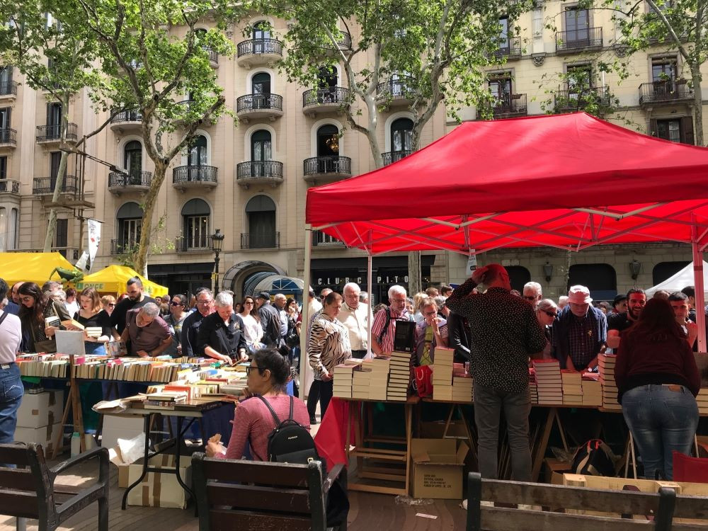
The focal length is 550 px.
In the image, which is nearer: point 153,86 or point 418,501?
point 418,501

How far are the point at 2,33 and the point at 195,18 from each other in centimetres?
593

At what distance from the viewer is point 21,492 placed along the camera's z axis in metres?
2.94

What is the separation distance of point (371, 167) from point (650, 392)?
21297mm

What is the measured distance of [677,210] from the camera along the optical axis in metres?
5.48

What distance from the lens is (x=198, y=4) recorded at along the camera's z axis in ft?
47.2

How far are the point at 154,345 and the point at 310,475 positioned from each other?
484 cm

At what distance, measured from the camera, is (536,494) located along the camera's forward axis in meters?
2.23

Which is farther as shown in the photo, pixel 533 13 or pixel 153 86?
pixel 533 13

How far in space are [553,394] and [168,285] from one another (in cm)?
2404

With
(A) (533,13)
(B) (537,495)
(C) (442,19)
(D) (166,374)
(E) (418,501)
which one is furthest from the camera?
(A) (533,13)

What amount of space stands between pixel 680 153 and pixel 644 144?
36cm

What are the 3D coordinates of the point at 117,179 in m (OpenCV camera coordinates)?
(-11.28, -4.11, 26.08)

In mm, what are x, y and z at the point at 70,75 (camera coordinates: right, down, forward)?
(-8974, -6016, 17281)

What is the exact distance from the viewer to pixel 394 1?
14047 millimetres

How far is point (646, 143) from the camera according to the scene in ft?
14.4

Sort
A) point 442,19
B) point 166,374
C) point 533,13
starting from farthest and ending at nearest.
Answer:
point 533,13 → point 442,19 → point 166,374

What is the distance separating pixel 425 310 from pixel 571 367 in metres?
1.65

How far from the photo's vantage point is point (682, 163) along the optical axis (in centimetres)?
378

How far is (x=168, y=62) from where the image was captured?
15695 mm

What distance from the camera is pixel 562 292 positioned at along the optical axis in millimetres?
22125

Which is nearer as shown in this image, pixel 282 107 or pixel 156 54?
pixel 156 54

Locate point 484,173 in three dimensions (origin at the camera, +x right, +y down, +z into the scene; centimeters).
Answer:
(103, -73, 429)
